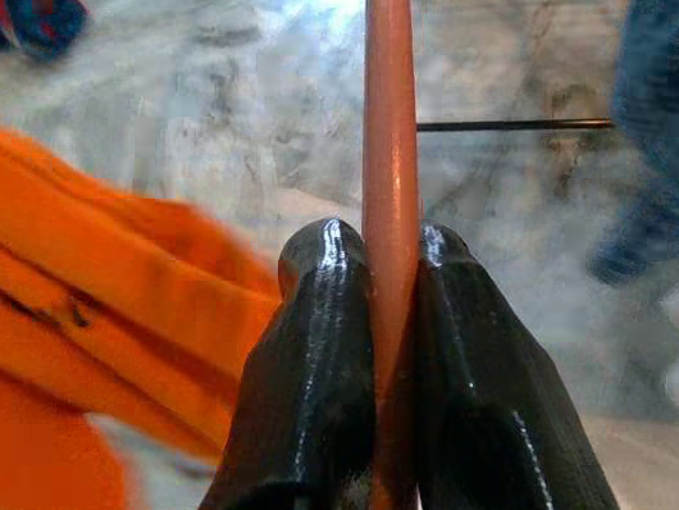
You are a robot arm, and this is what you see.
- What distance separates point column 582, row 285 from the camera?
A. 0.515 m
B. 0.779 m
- B. 0.779 m
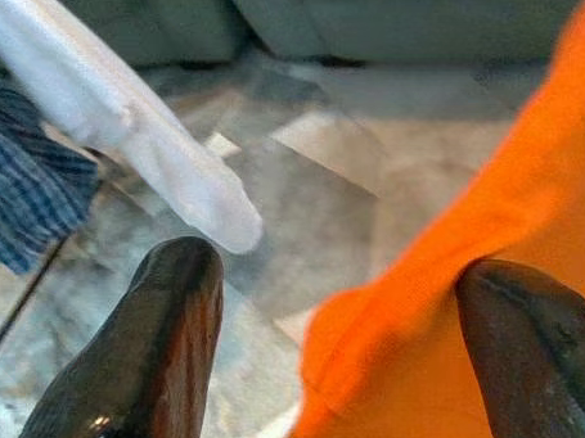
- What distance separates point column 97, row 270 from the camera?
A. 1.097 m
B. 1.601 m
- A. 1.097 m
